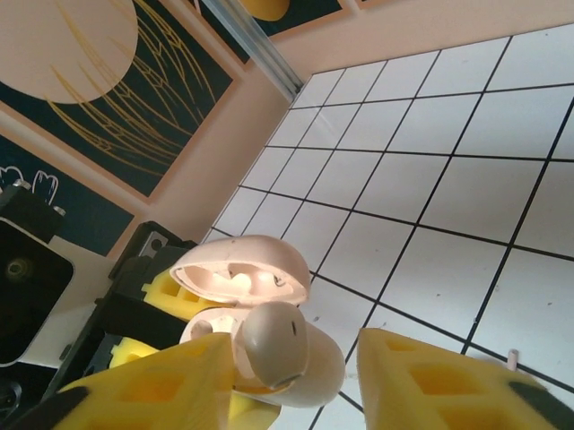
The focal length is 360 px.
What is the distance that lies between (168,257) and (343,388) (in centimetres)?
28.0

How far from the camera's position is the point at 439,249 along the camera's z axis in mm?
373

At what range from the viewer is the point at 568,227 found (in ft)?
1.007

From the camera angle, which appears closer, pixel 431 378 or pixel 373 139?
pixel 431 378

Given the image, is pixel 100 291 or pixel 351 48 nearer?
pixel 100 291

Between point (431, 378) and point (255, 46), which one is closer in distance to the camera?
point (431, 378)

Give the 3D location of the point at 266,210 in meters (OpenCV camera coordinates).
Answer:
(-0.034, -0.015, 0.613)

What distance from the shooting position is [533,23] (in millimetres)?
443

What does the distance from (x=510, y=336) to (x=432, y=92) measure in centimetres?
35.3

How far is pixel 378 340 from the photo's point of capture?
80mm

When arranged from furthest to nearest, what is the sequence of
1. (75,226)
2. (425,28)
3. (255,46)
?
(255,46) → (75,226) → (425,28)

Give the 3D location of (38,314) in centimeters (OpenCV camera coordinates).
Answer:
(-9.1, 3.5, 12.9)

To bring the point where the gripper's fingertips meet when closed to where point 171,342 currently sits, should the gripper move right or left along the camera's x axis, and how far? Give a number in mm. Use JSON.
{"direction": "left", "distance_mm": 49}

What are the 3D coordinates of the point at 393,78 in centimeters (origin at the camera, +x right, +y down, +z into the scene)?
(17.7, -23.3, 58.4)

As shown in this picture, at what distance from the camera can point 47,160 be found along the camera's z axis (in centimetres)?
58.4

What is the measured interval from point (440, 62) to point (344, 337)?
1.400 ft

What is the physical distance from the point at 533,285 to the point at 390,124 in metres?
0.305

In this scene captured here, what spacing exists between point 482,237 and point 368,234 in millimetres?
131

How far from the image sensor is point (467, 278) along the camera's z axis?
33.9cm

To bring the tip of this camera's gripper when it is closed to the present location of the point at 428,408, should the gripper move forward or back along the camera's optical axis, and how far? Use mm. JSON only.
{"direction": "back", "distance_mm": 38}

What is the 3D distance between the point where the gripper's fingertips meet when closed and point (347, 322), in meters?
0.321

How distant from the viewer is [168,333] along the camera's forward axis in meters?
0.144

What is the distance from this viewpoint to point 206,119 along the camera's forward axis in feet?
2.415

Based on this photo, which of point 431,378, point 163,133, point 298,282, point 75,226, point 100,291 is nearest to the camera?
point 431,378

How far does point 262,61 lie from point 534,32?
0.508 meters

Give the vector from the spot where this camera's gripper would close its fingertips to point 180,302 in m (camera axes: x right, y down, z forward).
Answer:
(-0.043, -0.002, 0.044)

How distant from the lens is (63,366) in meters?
0.143
